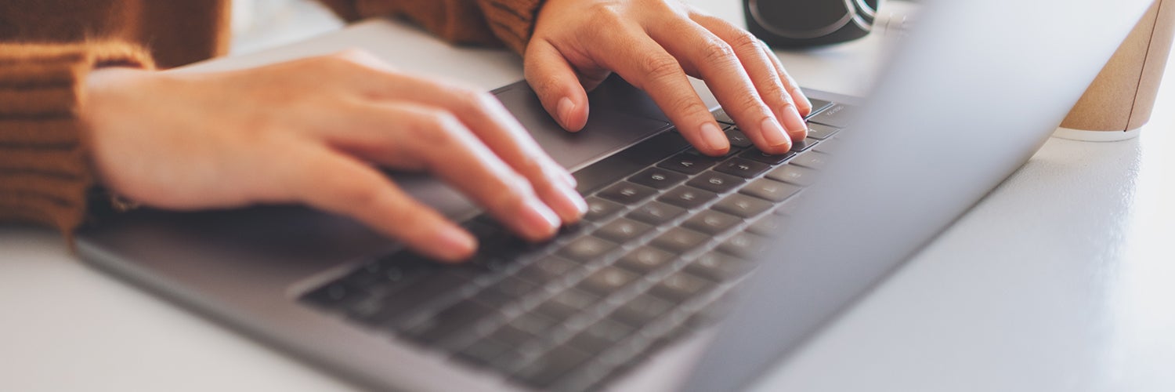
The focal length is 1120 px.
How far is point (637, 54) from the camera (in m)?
0.550
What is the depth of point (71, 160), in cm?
39.3
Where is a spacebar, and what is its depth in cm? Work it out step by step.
Location: (629, 161)
Endpoints: (576, 186), (683, 138)
Size in pixels = √((683 − 576)² + (186 − 138)²) = 117 px
Actual size ≈ 4.8 cm
Depth = focal length × actual size / size in pixels = 1120 × 4.8 / 117 = 45.9 cm
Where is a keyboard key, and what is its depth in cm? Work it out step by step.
Location: (550, 366)
Endpoints: (517, 380), (583, 352)
Size in pixels = √((583 − 517)² + (380 − 352)²) = 72 px
Actual size ≈ 1.9 cm
Depth = focal length × actual size / size in pixels = 1120 × 1.9 / 72 = 29.6 cm
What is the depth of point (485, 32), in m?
0.679
